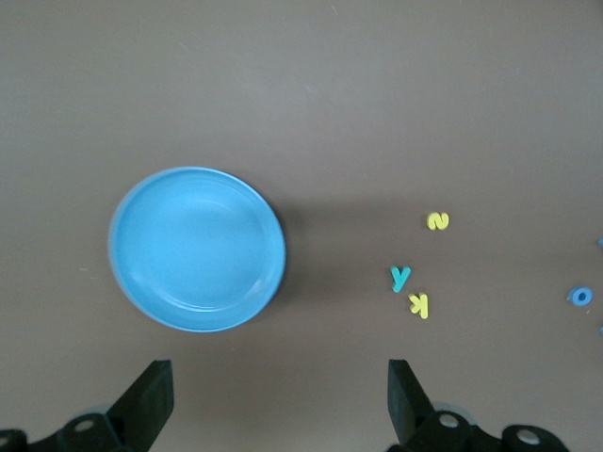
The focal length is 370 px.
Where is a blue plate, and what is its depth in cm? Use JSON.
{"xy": [198, 240], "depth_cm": 43.5}
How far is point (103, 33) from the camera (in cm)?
38.6
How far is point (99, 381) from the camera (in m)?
0.48
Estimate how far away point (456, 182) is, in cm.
43.1
